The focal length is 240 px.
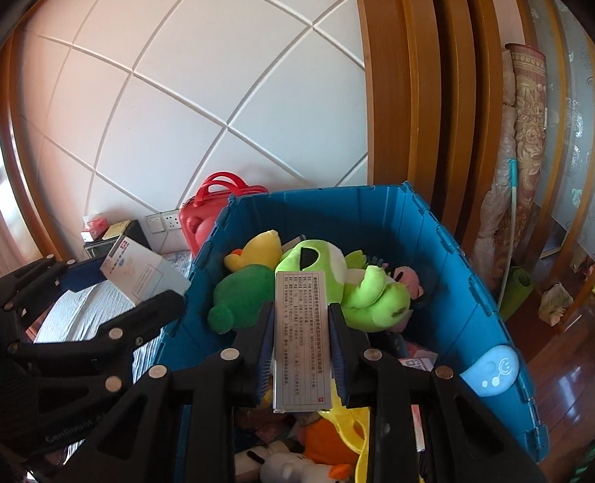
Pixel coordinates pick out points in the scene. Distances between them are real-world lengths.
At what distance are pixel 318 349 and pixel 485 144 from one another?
33.83 inches

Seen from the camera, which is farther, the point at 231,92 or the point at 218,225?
the point at 231,92

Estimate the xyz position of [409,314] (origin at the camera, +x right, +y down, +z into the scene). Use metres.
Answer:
(0.186, 0.121, 0.359)

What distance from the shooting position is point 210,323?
295mm

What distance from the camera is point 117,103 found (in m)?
0.551

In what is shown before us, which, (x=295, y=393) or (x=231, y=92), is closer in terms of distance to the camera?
(x=295, y=393)

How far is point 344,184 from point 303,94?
33.9cm

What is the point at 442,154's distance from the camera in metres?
0.627

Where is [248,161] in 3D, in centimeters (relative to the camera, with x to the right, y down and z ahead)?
(-15.7, -25.8, 74.0)

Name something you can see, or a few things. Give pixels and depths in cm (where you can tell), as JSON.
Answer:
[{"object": "blue crate", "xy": [451, 252], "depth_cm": 30.2}, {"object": "green plush frog", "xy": [338, 280], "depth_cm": 29.4}, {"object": "narrow grey printed box", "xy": [301, 338], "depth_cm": 10.9}, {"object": "rolled carpet", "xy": [517, 147]}]

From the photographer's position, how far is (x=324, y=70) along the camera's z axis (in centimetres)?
58.5

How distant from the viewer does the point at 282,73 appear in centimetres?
58.3

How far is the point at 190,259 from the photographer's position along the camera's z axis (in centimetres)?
84.7

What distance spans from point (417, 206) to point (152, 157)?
81.1cm

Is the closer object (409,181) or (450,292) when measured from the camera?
(450,292)

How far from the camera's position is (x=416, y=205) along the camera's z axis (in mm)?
424

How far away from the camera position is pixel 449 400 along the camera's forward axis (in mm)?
50

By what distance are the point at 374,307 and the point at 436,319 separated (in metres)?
0.136
